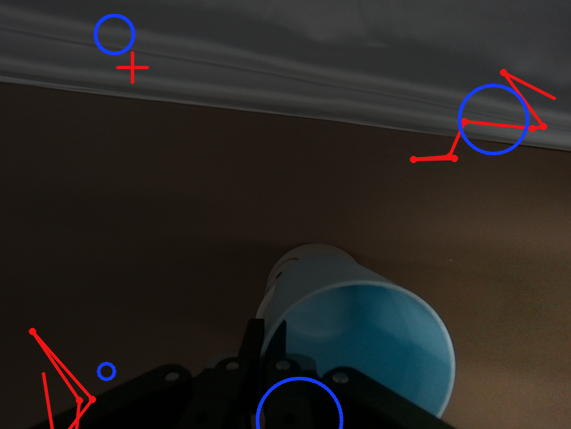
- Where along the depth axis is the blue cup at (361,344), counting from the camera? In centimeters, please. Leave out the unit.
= 18.7
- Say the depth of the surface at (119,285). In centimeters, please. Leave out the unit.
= 30.2
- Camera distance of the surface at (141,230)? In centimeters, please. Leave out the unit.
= 29.5
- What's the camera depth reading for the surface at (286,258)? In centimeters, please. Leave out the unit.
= 28.6
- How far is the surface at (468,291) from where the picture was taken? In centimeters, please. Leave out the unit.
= 30.1
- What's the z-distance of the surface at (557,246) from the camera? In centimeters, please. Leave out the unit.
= 29.5
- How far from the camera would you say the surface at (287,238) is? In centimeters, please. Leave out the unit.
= 29.5
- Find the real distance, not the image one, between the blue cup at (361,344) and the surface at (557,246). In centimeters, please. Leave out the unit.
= 22.5
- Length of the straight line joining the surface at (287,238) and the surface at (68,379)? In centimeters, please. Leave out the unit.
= 23.9
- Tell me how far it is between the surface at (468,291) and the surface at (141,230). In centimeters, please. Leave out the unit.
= 28.9
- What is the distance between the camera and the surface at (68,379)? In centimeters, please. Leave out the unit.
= 31.4
